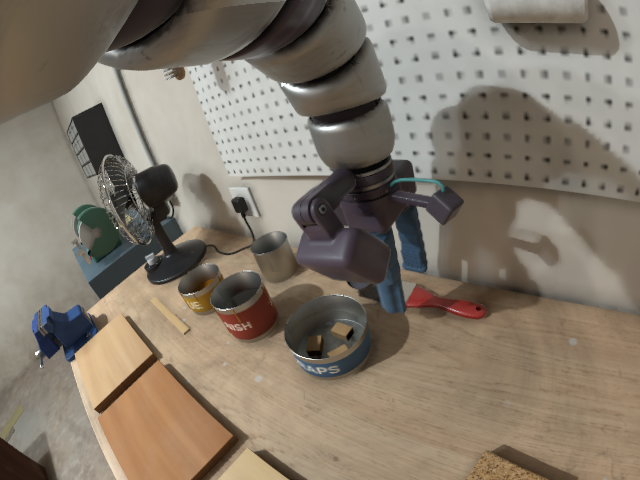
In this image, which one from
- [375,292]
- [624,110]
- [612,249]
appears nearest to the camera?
[624,110]

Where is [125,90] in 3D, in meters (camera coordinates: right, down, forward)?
(-0.680, -0.522, 0.826)

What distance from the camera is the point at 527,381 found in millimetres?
303

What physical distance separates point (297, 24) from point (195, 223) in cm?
104.0

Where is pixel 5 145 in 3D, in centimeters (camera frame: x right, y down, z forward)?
(-285.7, -85.8, 160.9)

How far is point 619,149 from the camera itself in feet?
0.69

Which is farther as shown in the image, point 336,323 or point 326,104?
point 336,323

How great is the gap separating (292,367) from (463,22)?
1.699 ft

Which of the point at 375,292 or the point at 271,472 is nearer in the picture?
the point at 271,472

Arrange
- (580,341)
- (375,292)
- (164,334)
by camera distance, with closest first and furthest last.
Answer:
(580,341) → (375,292) → (164,334)

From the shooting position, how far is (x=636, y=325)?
0.27m

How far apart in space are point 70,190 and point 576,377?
3.45m

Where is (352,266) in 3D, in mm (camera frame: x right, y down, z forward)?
(26, 21, 242)

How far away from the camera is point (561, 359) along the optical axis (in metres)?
0.30

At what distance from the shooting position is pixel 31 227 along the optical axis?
76.99 inches

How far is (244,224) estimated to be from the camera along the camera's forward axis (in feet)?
2.74

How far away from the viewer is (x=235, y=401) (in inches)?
16.15

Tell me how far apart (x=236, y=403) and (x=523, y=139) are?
530mm

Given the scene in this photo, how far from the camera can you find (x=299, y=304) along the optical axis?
56.3cm

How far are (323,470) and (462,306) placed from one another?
1.011 feet

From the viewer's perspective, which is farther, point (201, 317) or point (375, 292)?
point (201, 317)

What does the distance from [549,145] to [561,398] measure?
310 mm

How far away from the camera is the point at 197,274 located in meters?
0.66
